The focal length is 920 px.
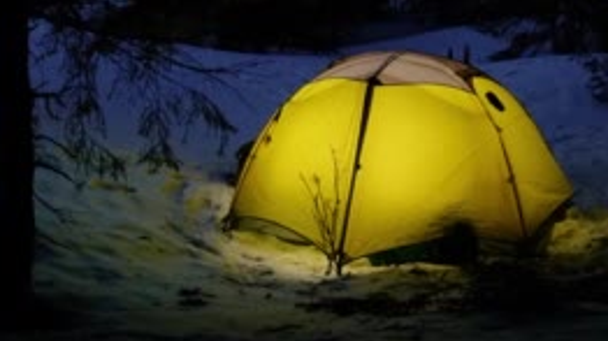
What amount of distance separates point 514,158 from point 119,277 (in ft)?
15.1

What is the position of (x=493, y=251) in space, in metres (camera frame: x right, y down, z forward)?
(2.10, 0.90, 10.19)

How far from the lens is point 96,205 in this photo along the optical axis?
447 inches

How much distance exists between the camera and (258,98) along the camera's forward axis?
19.7 m

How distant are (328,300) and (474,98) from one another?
11.4 ft

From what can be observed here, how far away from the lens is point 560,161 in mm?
15414

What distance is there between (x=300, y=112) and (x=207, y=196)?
102 inches

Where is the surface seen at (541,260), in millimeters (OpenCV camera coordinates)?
(2571, 977, 9915)

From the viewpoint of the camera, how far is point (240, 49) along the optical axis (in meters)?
25.1

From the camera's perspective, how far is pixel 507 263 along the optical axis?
986 cm

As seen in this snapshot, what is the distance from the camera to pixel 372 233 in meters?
10.2

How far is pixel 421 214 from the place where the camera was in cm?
1011

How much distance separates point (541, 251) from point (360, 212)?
6.87 feet

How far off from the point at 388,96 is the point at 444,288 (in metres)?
2.67

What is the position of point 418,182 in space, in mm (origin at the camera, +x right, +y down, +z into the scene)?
(1279, 128, 10210)

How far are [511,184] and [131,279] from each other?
4309 mm

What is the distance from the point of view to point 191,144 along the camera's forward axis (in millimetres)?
15540

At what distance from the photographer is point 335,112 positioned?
10700mm
